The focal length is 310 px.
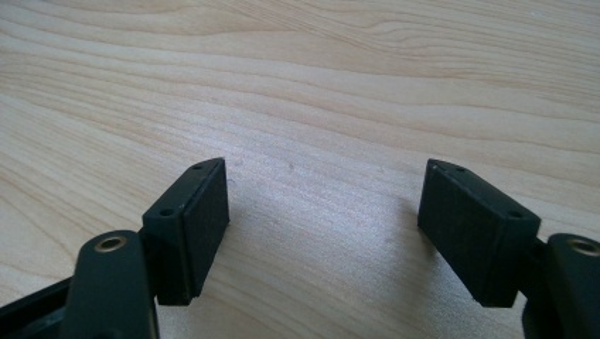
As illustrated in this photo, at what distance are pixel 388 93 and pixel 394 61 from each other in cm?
2.0

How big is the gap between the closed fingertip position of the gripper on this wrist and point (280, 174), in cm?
1.6

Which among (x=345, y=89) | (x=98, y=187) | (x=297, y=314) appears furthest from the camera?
(x=345, y=89)

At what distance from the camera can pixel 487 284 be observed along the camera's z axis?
2.42 inches

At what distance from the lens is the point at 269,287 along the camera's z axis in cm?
9.5

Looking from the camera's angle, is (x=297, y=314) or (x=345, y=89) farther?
(x=345, y=89)

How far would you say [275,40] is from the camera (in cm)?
14.8

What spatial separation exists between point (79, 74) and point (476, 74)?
178mm

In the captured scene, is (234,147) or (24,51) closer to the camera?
(234,147)

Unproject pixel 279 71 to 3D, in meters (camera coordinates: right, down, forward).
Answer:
(-0.009, -0.044, 0.138)

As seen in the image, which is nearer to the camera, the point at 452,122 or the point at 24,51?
the point at 452,122

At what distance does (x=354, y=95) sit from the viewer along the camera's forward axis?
0.429 feet

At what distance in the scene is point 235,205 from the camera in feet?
0.353

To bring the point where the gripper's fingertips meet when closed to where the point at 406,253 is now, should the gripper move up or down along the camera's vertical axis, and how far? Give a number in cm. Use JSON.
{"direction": "down", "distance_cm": 2.1}

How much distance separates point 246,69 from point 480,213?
0.363 ft

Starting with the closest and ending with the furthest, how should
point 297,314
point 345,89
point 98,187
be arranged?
point 297,314
point 98,187
point 345,89

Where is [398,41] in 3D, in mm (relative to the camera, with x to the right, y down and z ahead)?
(47, -61, 147)

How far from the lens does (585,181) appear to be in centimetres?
11.1

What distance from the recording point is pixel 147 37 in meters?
0.149

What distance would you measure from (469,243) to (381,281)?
3.6cm

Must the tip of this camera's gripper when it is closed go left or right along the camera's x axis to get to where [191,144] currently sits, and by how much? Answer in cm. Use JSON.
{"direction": "left", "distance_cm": 5.1}

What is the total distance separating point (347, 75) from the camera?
0.448ft

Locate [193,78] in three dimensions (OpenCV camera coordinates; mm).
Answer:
(-47, -40, 136)

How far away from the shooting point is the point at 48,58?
14.2 cm

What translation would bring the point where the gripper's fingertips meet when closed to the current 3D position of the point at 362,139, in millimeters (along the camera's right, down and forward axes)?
(16, -18, 8)

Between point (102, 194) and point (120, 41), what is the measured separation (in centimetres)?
8.2

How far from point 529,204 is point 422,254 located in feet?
0.147
